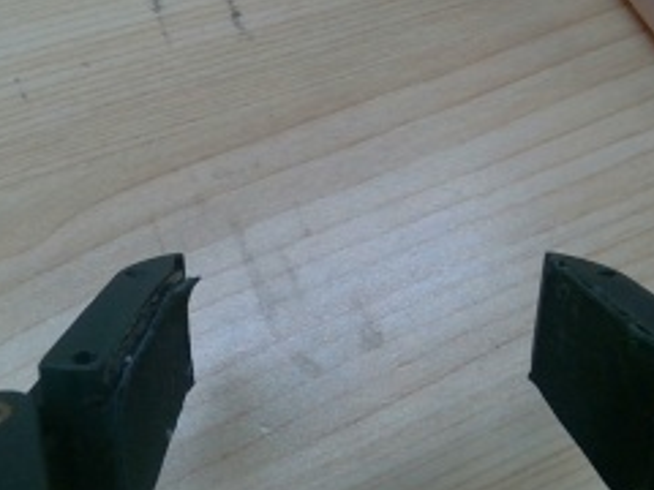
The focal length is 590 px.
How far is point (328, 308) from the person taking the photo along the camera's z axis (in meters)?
0.143

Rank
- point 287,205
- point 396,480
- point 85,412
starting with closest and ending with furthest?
point 85,412 < point 396,480 < point 287,205

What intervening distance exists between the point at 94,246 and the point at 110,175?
0.065 ft

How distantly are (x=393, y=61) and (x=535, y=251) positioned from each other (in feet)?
0.217

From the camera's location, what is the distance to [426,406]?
136 millimetres

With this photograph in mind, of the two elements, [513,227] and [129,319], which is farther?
[513,227]

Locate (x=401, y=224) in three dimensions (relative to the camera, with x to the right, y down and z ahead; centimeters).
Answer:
(1.9, -0.5, 15.2)

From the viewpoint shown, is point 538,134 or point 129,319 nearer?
point 129,319

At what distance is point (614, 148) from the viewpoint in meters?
0.163

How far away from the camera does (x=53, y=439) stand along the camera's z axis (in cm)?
6.6

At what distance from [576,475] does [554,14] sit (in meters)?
0.128

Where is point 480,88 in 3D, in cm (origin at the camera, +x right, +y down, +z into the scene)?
(4.3, -4.4, 16.8)

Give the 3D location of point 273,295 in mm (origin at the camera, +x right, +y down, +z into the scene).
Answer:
(-13, 12, 144)

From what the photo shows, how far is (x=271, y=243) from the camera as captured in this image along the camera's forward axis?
14.9cm

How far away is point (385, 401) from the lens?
13.6 cm

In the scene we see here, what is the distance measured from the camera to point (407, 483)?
0.130 metres

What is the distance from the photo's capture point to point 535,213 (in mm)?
155

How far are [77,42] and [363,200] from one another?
0.094 m

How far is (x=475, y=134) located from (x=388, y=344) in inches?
2.48

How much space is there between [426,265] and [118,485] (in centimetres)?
9.7

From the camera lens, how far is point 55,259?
0.474ft

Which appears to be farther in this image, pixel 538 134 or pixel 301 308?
pixel 538 134

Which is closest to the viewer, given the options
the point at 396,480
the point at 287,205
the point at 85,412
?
the point at 85,412
